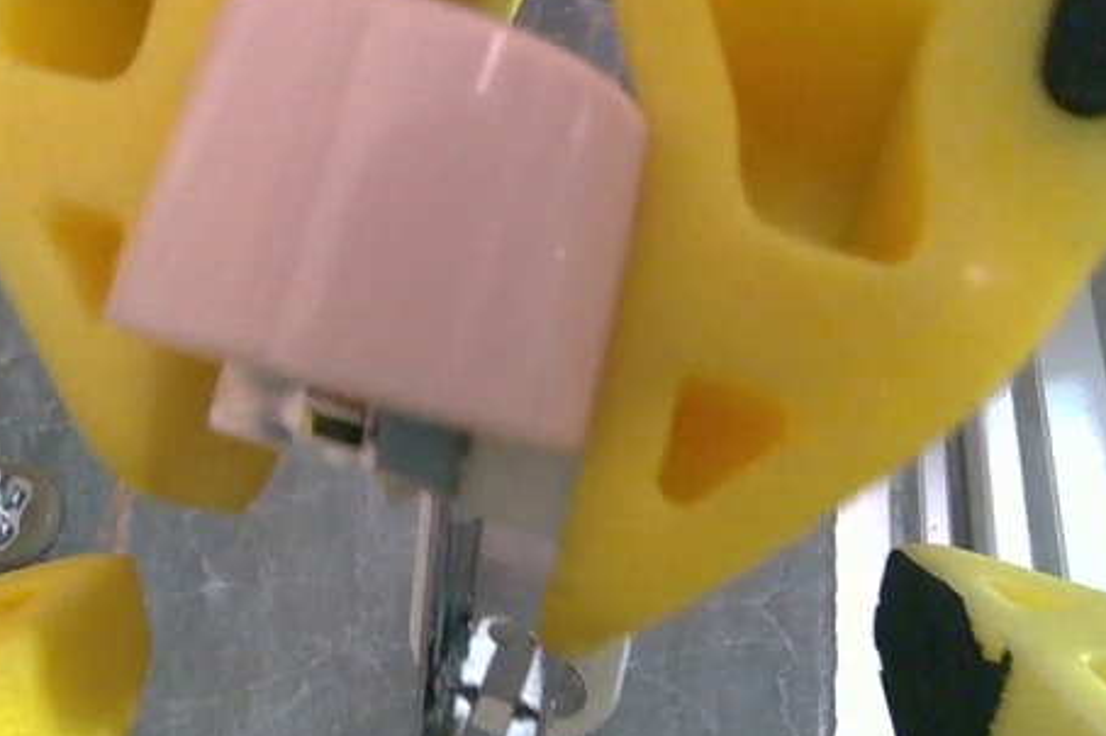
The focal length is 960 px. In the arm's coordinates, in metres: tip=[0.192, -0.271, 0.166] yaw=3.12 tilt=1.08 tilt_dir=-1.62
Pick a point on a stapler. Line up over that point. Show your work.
Stapler: pixel (376, 208)
Where the gripper would land: (507, 598)
Offset right in the image ≈ -0.008 m
Offset up in the image ≈ -0.005 m (measured parallel to the ground, though from here the point appears above the landing spot)
Image right, in the arm's axes = (cos(yaw), sin(yaw)) = (cos(3.12), sin(3.12)) = (-1.000, 0.022)
Image up, in the arm's axes = (-sin(yaw), cos(yaw)) = (-0.022, -1.000)
Move = offset right × image right + offset up × image up = -0.008 × (-1.000, 0.022) + (-0.005) × (-0.022, -1.000) = (0.008, 0.005) m
Target = tip + move = (0.192, -0.271) + (0.008, 0.005) = (0.200, -0.266) m
Distance to move = √(0.008² + 0.005²) = 0.009 m
Already lined up (within 0.02 m)? 0.009 < 0.02, so yes
